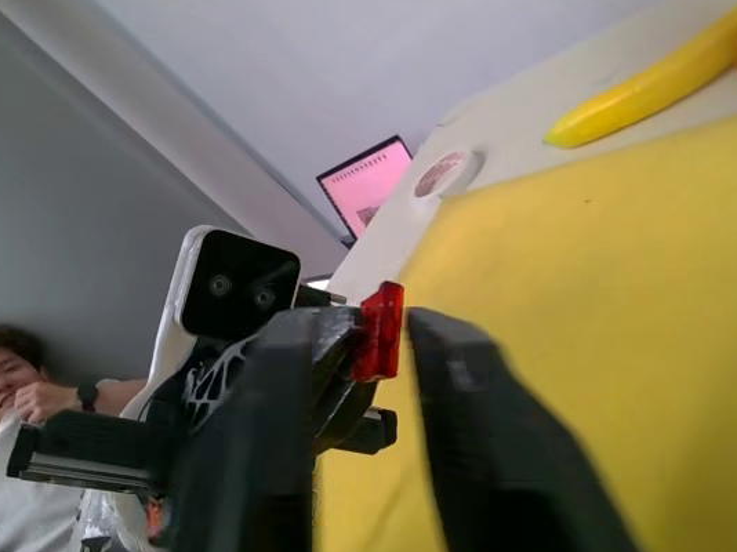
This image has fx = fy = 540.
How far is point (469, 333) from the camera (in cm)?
8.5
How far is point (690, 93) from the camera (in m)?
0.430
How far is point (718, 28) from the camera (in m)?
0.414
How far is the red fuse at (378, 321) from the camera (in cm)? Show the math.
Physical size ≈ 1.8 cm
Endpoints: (373, 380), (382, 284)
Size in pixels = √((382 − 373)² + (380 − 284)²) = 96 px
Distance from the camera = focal length × physical size / size in pixels = 540 × 1.8 / 96 = 10.1 cm
